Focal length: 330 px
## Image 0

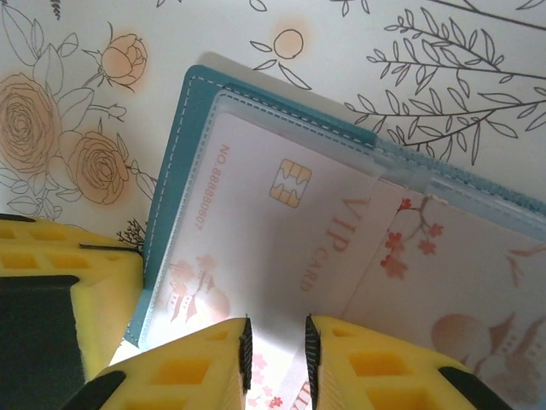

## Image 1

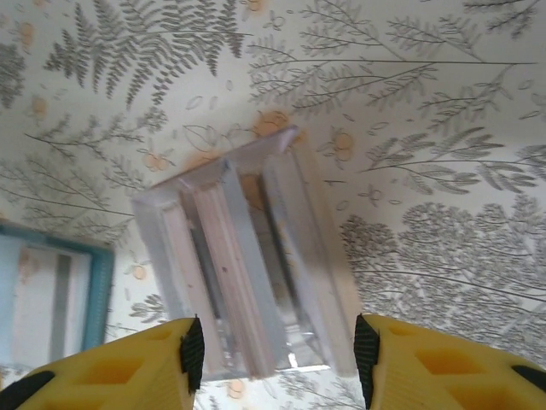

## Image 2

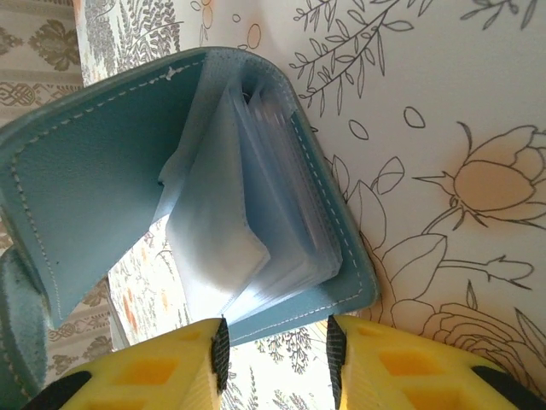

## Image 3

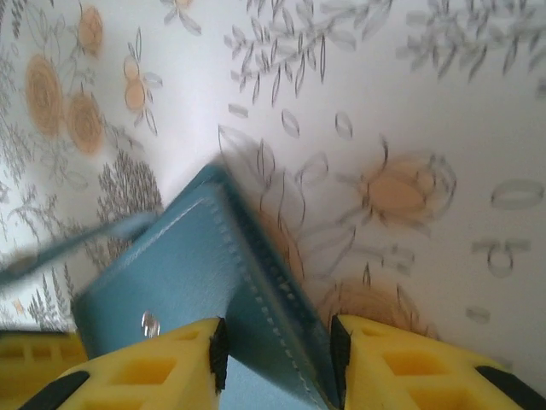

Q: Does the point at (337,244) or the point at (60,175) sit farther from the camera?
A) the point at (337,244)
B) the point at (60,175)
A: B
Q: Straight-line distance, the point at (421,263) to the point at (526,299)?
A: 21 mm
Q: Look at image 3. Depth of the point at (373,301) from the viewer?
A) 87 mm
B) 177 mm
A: A
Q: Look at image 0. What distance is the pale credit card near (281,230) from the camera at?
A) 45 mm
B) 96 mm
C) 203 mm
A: B
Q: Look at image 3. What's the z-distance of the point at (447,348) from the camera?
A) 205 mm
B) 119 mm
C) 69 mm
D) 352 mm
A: C
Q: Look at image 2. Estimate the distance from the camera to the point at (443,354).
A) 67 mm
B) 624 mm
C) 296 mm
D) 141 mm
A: A
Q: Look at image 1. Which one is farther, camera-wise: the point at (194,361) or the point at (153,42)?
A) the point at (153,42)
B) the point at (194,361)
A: A
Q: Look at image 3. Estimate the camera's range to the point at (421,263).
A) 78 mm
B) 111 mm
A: A
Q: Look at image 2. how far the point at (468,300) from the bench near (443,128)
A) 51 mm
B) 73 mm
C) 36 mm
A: C
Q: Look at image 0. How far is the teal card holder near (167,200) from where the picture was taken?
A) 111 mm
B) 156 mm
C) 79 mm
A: A
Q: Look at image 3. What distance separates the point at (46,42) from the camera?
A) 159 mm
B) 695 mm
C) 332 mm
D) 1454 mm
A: A
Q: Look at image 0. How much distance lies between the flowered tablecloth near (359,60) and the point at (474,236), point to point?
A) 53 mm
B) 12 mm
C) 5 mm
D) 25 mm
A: A
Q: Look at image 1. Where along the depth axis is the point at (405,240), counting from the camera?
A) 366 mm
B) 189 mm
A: B
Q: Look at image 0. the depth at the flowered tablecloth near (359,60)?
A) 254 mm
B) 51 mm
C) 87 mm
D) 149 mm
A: C
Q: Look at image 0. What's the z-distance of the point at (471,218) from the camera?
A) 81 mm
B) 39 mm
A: A
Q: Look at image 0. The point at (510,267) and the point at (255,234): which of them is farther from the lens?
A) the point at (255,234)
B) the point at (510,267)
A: A
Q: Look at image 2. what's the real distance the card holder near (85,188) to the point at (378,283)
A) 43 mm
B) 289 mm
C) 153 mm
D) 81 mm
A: D
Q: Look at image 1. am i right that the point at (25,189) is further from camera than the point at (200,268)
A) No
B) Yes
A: B
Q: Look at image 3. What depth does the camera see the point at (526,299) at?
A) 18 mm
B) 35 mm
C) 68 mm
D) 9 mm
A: C
